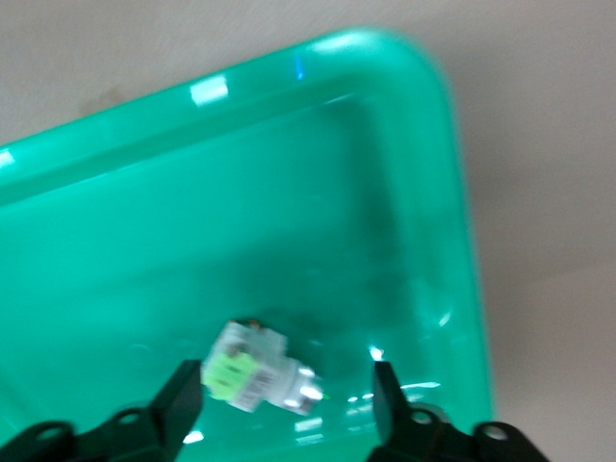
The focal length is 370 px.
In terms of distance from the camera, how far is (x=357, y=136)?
179mm

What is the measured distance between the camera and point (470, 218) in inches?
7.84

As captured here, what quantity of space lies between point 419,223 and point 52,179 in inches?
7.17

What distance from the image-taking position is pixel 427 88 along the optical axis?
15.0 centimetres

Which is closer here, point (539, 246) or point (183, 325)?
point (539, 246)

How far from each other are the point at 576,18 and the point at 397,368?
0.208 meters

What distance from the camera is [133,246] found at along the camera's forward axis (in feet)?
0.671

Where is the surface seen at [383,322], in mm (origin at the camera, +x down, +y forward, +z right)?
(54, 230, 45)

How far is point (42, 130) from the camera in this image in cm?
17.7

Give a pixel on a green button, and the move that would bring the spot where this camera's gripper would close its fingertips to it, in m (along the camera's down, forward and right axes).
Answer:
(255, 368), offset (0.012, 0.042, -0.020)

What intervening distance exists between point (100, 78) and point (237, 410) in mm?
223

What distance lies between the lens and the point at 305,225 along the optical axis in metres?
0.200

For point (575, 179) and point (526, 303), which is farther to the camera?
point (526, 303)

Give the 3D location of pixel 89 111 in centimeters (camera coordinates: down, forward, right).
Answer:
(-5.8, 17.4, -10.4)

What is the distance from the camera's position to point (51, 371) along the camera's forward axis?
24.4 centimetres

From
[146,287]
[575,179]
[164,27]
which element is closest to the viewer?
[164,27]

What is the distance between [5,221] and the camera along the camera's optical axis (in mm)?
197

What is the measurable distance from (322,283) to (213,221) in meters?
0.071
